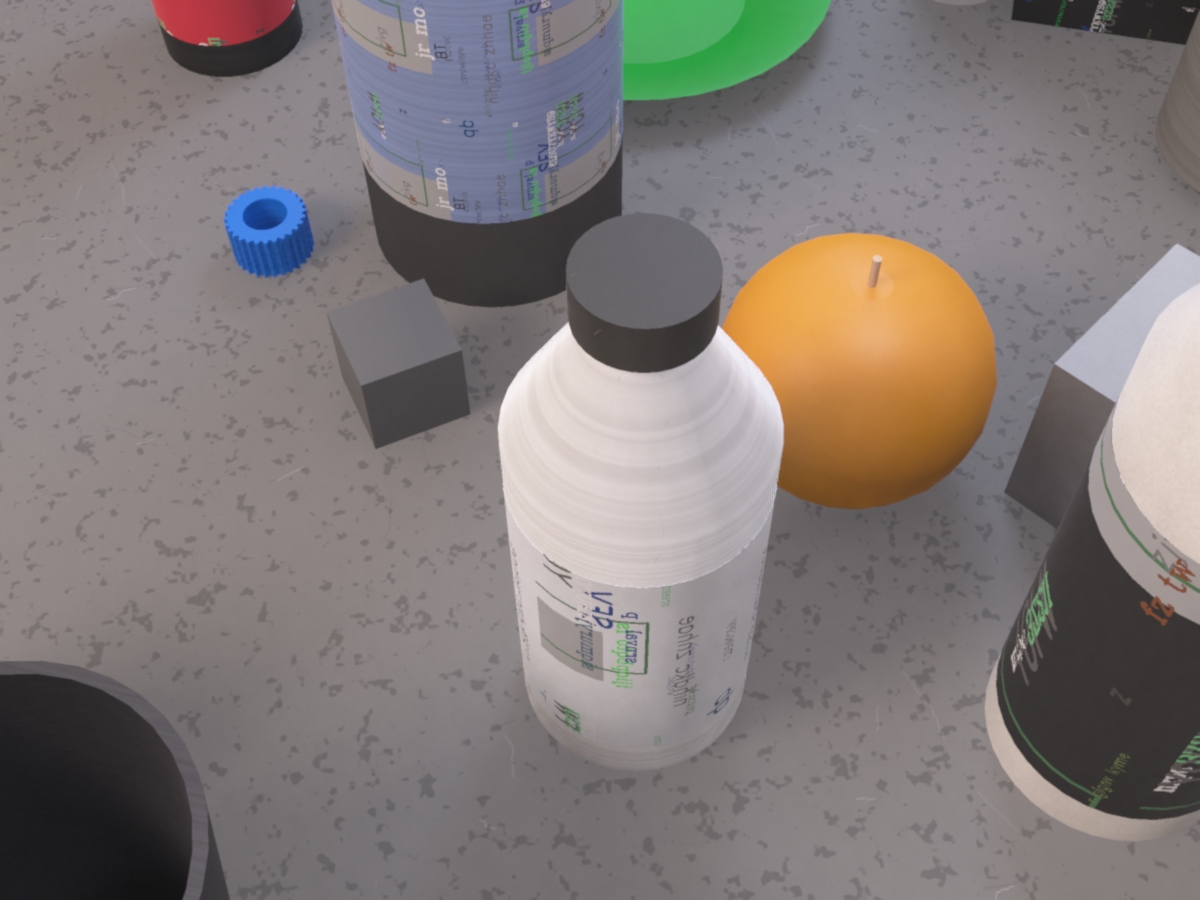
point-to-point distance the gear seen at (269,231)–the bottle seen at (639,500)	0.243 meters
the cube seen at (400,362) distance to camera	0.432 meters
the spot at (1163,351) or the gear seen at (269,231) nearer camera	The spot at (1163,351)
depth reading for the bottle seen at (639,500)	0.292 meters
depth of the spot at (48,179)	0.526 meters
the spot at (1062,654) range from camera	0.336 meters
depth reading for the spot at (521,442)	0.304 meters
